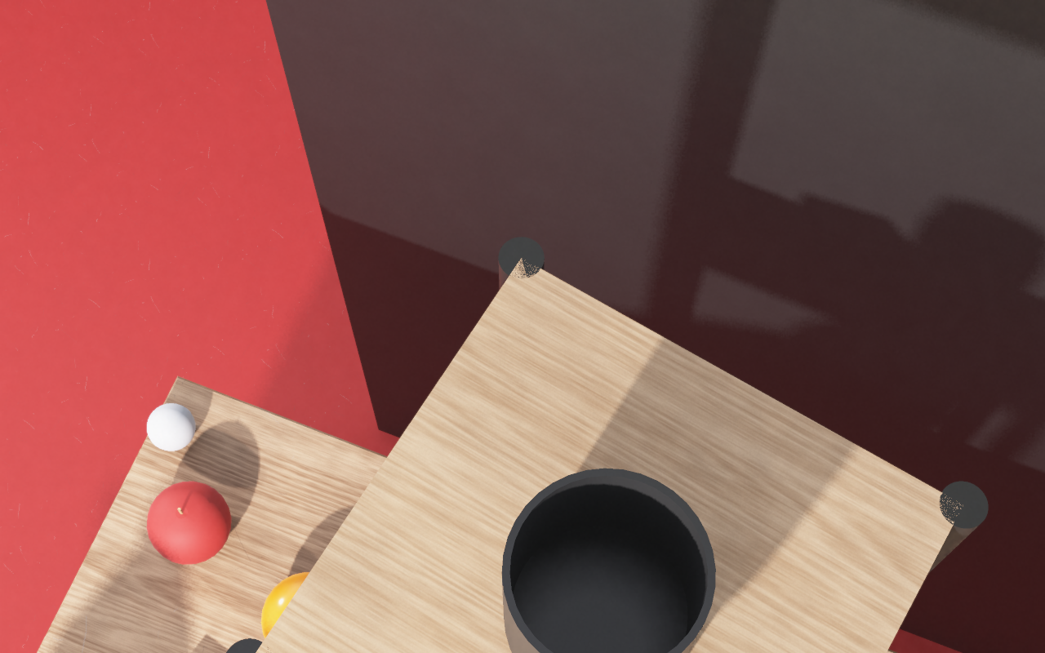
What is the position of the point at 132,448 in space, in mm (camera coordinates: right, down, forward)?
(-565, 177, 2286)

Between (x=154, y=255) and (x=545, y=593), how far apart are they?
1.85m

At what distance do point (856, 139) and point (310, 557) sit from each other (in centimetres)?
55.1

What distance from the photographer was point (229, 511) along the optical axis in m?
1.28

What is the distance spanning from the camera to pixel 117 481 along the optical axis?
7.439ft

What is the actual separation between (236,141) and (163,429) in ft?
4.09

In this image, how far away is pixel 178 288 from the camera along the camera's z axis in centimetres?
238.1

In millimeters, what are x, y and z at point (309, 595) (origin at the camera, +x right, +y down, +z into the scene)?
(-89, 112, 658)

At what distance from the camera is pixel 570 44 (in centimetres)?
115.7

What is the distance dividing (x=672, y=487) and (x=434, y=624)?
116 millimetres

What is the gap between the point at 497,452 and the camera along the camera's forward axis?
68.1 centimetres

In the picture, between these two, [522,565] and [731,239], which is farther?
[731,239]

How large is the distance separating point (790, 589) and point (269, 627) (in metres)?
0.65

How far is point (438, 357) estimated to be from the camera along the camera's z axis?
1906 mm

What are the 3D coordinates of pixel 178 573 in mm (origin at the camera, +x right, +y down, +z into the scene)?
(-282, 202, 1290)

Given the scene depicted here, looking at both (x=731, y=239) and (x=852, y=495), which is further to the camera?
(x=731, y=239)

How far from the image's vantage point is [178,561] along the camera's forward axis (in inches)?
49.60

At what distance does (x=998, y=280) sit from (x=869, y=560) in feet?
2.03

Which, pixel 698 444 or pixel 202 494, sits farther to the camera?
pixel 202 494

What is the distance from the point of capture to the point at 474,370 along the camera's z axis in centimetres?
69.6

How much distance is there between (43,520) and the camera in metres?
2.25
